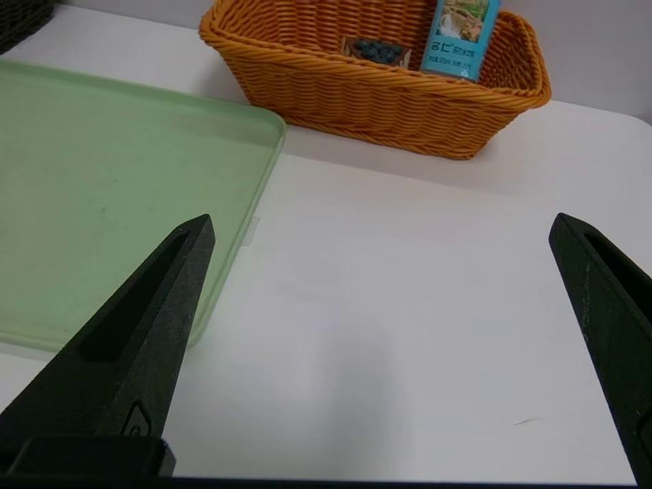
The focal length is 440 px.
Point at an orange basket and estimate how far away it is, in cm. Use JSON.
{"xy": [430, 114], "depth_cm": 37.1}
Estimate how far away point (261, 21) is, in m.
0.455
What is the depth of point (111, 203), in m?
0.326
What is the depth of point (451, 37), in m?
0.403
